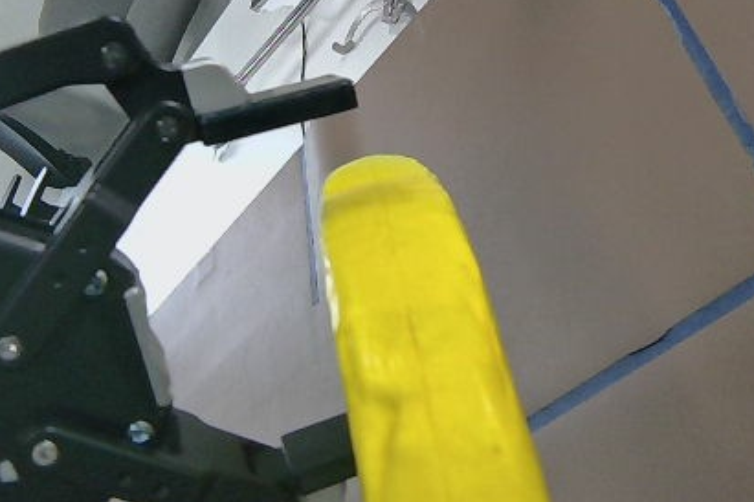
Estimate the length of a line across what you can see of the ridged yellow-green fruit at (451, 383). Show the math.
Real size ≈ 2.6 cm
Edge pixels: (348, 402), (509, 373)
Size in the image = √((509 - 348)² + (402 - 373)²) = 164 px
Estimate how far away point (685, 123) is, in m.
0.476
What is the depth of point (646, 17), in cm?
52.8
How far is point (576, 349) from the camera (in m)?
0.486
